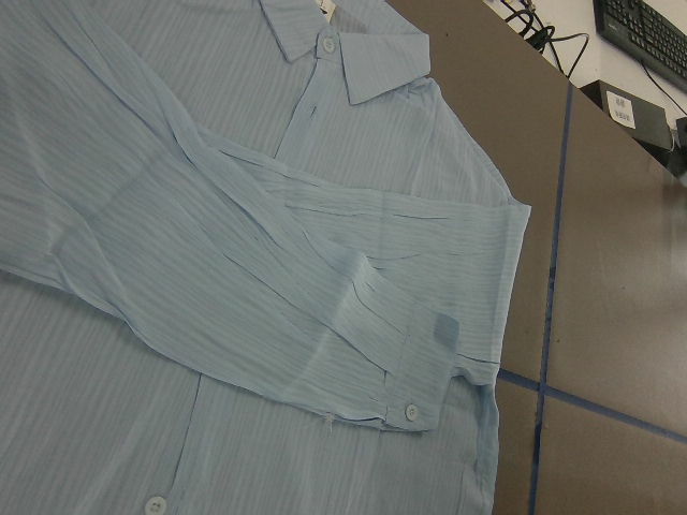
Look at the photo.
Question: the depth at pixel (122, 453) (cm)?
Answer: 29.2 cm.

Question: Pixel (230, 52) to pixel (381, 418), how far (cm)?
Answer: 30.6 cm.

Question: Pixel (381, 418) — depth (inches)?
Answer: 15.7 in.

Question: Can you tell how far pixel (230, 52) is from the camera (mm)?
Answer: 372 mm.

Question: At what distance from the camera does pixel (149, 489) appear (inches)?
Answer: 11.7 in.

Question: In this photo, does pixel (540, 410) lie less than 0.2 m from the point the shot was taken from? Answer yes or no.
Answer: No.

